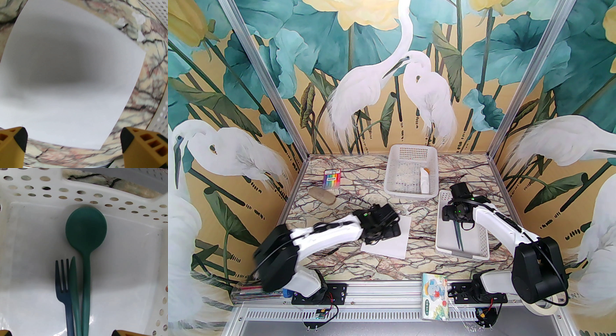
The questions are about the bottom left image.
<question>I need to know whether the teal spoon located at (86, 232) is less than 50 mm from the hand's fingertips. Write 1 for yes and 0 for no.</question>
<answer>0</answer>
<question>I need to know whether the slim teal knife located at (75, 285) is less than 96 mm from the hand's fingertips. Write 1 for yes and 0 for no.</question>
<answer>1</answer>
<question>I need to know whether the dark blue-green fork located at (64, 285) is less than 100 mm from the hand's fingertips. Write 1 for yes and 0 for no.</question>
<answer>1</answer>
